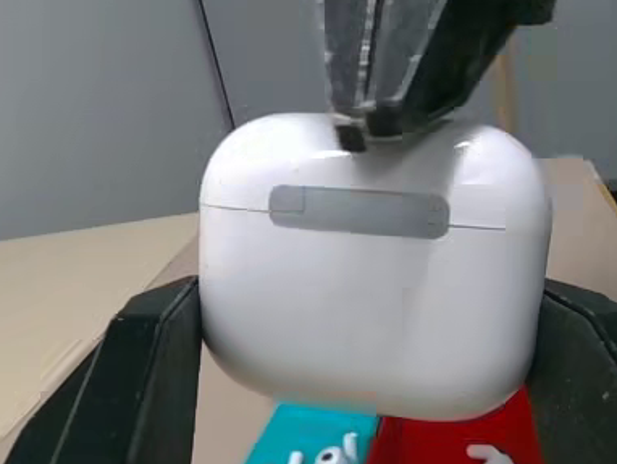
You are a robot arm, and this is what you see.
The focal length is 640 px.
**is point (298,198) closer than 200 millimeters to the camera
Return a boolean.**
True

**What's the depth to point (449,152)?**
Around 3.3 inches.

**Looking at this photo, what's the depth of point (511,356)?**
Looks like 3.4 inches.

